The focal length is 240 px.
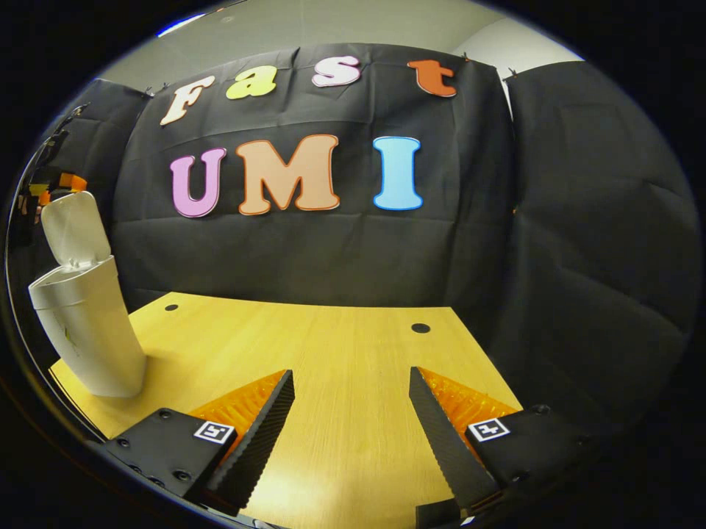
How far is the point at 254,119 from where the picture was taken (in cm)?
68.9

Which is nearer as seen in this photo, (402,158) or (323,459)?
(323,459)

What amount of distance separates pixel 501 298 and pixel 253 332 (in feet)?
2.807

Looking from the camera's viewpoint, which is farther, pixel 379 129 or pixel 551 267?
pixel 379 129

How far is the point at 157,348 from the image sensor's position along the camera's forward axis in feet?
1.353

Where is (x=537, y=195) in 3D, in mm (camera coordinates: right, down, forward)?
(619, -285, 613)

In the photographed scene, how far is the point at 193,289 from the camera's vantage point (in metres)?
0.812

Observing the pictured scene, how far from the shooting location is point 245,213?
75.3 centimetres

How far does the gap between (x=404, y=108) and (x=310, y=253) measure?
668 millimetres

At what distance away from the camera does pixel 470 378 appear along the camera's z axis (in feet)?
1.277

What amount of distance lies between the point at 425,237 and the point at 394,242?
10.1 cm

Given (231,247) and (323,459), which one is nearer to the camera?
(323,459)

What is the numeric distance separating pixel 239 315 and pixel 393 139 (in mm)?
783

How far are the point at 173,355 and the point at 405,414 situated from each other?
20.12 inches

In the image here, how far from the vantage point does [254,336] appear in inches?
21.09

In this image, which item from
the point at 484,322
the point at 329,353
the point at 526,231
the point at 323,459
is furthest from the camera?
the point at 484,322

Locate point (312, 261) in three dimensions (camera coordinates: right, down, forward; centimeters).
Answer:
(-12.8, -1.5, 77.8)

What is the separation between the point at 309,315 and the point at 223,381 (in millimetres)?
347

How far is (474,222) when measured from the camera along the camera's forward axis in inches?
28.85

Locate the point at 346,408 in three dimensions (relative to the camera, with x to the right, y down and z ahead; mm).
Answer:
(-8, 260, 326)

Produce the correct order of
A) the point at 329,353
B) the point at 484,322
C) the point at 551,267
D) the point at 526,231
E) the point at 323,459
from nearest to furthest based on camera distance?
the point at 323,459 < the point at 329,353 < the point at 551,267 < the point at 526,231 < the point at 484,322

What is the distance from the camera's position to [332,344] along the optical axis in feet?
1.717

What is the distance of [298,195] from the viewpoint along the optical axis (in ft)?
2.428
